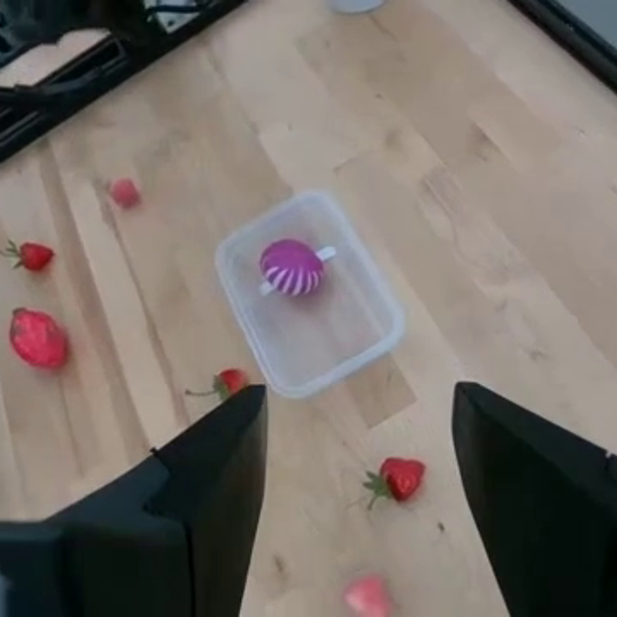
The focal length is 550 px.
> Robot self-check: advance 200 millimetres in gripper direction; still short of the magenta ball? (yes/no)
Yes.
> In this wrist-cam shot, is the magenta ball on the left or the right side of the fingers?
Left.
